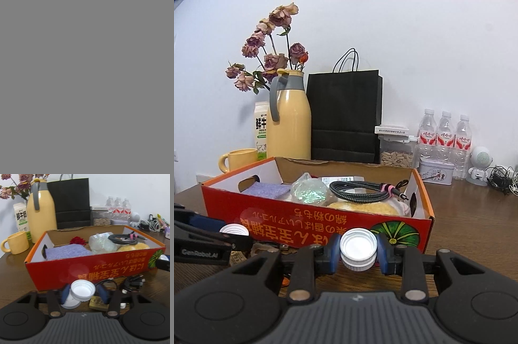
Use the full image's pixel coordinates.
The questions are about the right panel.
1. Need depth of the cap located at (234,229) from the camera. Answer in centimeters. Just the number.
22.1
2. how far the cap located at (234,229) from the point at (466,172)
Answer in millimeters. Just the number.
689
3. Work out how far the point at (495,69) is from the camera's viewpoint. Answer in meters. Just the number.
0.494
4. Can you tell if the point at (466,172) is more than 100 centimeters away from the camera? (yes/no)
No
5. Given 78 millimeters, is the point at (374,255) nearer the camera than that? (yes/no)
No
